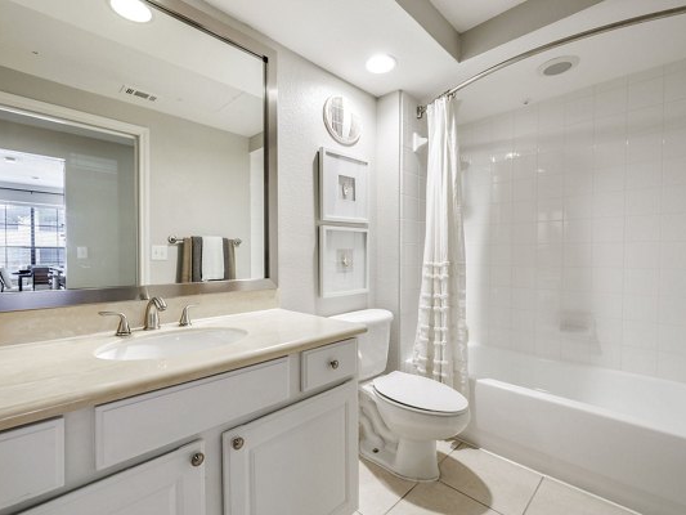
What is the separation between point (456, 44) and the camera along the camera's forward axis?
1770 mm

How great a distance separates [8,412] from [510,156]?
2.80 metres

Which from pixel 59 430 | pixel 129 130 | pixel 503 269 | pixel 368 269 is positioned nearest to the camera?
pixel 59 430

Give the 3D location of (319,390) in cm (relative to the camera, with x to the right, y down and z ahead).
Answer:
(-8, 45, 111)

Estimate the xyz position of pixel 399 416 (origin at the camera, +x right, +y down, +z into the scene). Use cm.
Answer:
(26, 72, 149)

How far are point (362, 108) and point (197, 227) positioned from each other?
132cm

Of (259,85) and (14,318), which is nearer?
(14,318)

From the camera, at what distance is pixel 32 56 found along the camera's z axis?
965mm

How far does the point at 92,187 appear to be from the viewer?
1.06 meters

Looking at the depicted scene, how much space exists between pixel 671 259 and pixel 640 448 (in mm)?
1103

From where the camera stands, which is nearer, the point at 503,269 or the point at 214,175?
the point at 214,175

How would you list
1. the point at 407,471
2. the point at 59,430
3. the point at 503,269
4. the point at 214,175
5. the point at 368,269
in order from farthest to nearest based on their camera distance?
1. the point at 503,269
2. the point at 368,269
3. the point at 407,471
4. the point at 214,175
5. the point at 59,430

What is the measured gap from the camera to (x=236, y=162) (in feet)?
4.74

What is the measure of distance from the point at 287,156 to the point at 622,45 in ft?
5.78

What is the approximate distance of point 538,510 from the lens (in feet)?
4.67

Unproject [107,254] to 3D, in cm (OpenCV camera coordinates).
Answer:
(-81, -1, 110)

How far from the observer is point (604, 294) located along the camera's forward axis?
6.76ft

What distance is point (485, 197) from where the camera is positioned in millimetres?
2552

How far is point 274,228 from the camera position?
5.13ft

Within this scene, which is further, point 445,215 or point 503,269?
point 503,269

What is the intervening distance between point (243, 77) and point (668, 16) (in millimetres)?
1699

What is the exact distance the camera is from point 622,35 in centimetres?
157

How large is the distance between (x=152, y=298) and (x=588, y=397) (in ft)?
8.19
